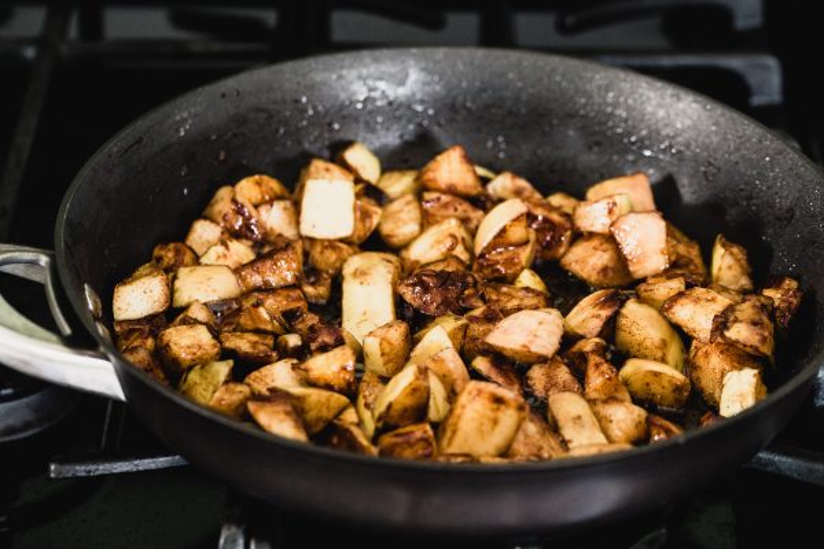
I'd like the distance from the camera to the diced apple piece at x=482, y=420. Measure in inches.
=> 18.7in
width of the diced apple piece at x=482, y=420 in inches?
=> 1.0in
